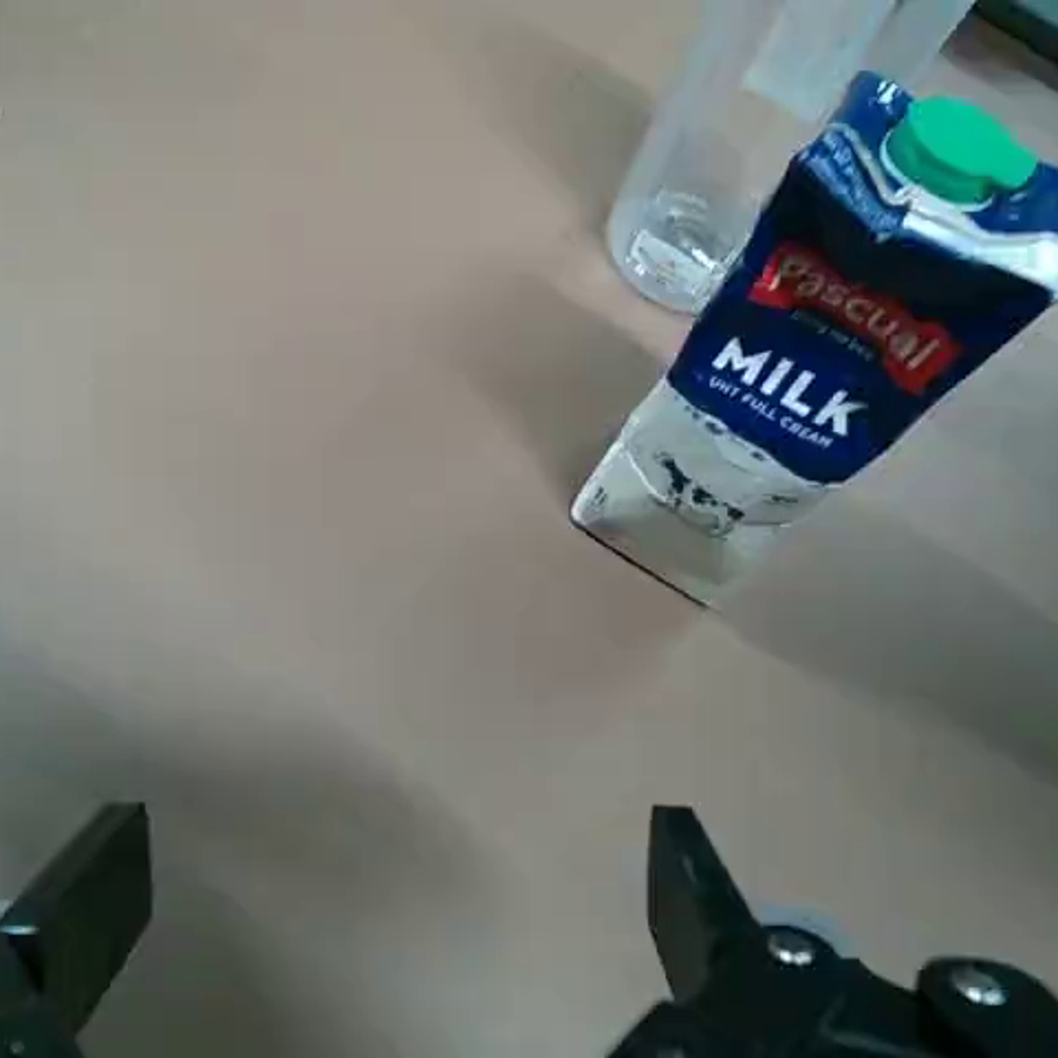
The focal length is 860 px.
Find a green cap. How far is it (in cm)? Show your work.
Position in the image: (953, 148)
Endpoints: (904, 117), (1013, 189)
Apparent size = √((1013 − 904)² + (189 − 117)²) = 131 px
True size ≈ 3.3 cm
Distance = focal length × true size / apparent size = 860 × 3.3 / 131 = 21.7 cm
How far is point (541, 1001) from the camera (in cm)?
30.1
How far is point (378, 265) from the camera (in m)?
0.423
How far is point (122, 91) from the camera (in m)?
0.441
